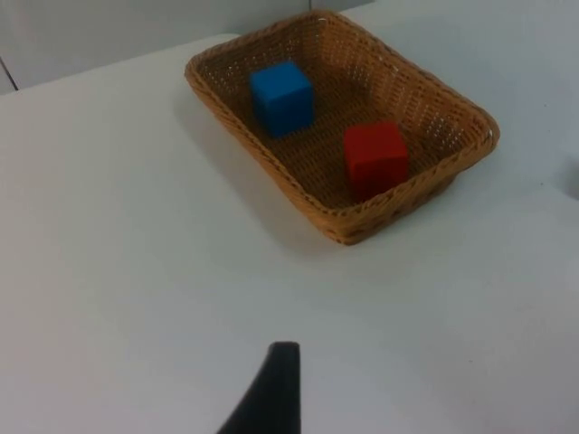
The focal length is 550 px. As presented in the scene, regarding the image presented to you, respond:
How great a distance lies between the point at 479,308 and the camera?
0.45 metres

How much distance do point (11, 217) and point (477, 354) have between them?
0.45 metres

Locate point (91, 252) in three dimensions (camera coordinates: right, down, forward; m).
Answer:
(-0.185, 0.024, 0.514)

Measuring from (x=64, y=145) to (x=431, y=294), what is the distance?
1.391 feet

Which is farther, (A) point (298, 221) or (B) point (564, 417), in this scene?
(A) point (298, 221)

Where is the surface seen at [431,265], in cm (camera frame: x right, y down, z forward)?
(11.9, 3.3, 47.9)

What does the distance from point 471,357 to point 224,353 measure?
0.19 metres

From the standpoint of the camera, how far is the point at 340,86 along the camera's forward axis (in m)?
0.63

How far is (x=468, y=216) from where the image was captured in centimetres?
51.2

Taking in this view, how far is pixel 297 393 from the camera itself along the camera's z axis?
9.1 cm

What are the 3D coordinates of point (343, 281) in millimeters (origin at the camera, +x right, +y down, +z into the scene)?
(43, 47, 475)

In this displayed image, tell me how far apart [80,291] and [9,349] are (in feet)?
0.23

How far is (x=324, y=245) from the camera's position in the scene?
19.74 inches

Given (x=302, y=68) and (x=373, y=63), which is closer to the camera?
(x=373, y=63)

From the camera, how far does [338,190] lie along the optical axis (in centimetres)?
53.0

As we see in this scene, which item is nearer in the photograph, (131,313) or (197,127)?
(131,313)

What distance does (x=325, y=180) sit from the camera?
1.771 feet

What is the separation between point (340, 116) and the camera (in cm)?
60.2

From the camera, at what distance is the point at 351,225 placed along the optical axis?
1.436 feet

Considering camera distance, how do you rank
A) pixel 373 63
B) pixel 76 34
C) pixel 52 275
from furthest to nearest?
1. pixel 76 34
2. pixel 373 63
3. pixel 52 275

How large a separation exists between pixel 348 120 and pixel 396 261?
18.4cm

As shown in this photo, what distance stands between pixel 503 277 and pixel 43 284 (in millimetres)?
397

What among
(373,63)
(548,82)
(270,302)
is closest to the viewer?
(270,302)
